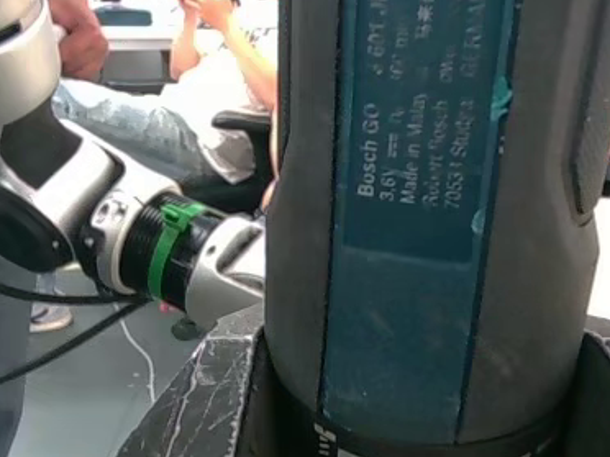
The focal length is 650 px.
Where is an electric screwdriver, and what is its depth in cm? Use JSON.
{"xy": [459, 61], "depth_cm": 5.9}
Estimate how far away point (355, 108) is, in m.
0.061
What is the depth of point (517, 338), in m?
0.067
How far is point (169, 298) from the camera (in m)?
0.309
